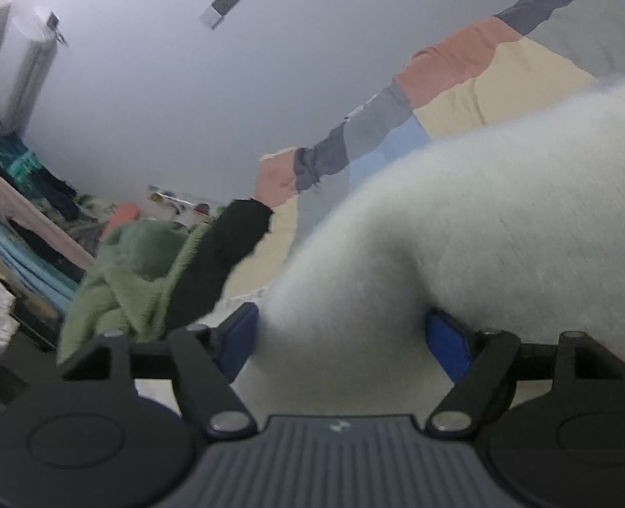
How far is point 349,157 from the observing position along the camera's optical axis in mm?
648

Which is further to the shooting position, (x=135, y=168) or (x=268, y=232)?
(x=135, y=168)

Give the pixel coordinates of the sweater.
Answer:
[489,223]

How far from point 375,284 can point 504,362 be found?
4.7 cm

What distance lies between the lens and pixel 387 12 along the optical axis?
128.8 centimetres

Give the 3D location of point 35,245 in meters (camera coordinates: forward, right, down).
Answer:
(1.483, -1.363, -0.007)

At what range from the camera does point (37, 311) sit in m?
1.336

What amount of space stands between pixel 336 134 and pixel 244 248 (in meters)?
0.297

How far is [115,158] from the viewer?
1.895 metres

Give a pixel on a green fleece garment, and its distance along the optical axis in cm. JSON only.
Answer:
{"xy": [133, 274], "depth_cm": 77.9}

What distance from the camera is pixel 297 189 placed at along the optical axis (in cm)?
73.4

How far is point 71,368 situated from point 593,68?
19.28 inches

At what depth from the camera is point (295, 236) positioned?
0.630 meters

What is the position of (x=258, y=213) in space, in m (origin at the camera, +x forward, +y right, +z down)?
(0.750, -0.108, -0.080)

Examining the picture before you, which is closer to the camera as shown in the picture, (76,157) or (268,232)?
(268,232)

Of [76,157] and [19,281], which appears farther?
[76,157]

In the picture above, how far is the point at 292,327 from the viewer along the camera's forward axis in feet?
0.383

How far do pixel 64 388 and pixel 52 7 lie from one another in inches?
87.33

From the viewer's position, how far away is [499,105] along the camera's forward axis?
0.407m
